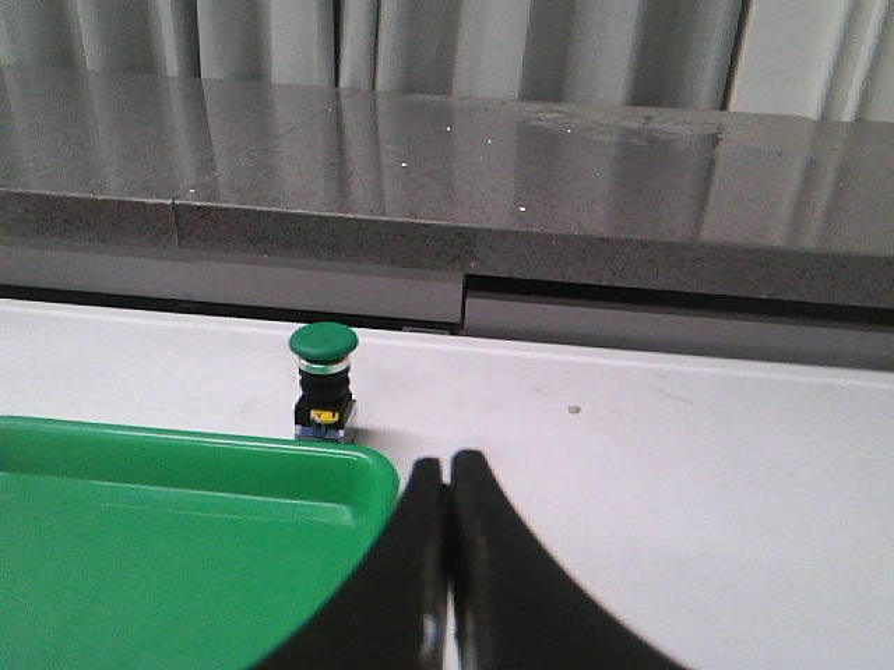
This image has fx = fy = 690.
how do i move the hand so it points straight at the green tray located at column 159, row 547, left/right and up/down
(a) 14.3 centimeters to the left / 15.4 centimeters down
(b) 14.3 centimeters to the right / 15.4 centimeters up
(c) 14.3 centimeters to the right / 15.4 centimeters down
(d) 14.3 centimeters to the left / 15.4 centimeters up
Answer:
(a) 14.3 centimeters to the left / 15.4 centimeters down
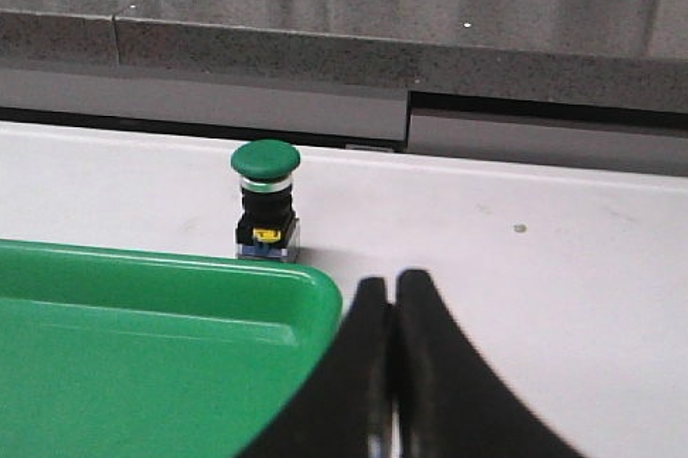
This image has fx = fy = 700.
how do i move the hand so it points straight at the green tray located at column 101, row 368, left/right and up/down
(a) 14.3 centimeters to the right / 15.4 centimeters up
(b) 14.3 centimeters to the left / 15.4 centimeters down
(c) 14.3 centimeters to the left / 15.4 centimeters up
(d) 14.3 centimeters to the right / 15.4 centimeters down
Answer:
(b) 14.3 centimeters to the left / 15.4 centimeters down
